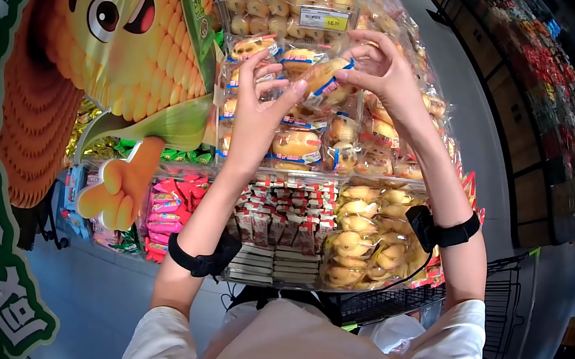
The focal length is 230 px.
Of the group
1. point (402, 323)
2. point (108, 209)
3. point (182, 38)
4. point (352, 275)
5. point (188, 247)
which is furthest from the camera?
point (402, 323)

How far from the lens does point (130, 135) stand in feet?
0.486

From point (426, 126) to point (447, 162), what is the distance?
0.044m

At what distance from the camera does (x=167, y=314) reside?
213 millimetres

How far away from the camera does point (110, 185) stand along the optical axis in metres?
0.128

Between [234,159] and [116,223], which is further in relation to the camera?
[234,159]

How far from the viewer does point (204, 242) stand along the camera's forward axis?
24.8 cm

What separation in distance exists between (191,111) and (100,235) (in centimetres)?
56.6

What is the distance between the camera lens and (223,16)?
311 millimetres

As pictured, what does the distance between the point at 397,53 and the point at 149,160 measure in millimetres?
271

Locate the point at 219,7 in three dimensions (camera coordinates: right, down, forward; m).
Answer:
(-0.108, -0.296, 0.292)

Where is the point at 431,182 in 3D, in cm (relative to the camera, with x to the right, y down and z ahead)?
(16.2, 0.3, 21.8)

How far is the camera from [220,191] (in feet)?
0.766

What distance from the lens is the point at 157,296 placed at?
0.766 feet

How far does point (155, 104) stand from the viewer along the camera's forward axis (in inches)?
7.02

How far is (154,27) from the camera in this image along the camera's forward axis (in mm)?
142

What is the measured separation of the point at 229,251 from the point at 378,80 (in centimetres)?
28.8

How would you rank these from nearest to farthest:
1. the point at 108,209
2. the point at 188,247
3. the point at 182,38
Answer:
the point at 108,209 → the point at 182,38 → the point at 188,247

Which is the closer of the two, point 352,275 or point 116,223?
point 116,223

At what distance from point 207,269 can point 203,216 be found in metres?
0.079

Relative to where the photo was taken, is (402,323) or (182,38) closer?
(182,38)

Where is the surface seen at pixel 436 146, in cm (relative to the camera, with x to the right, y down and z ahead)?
(15.2, -3.4, 19.4)

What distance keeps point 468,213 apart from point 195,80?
0.372 m
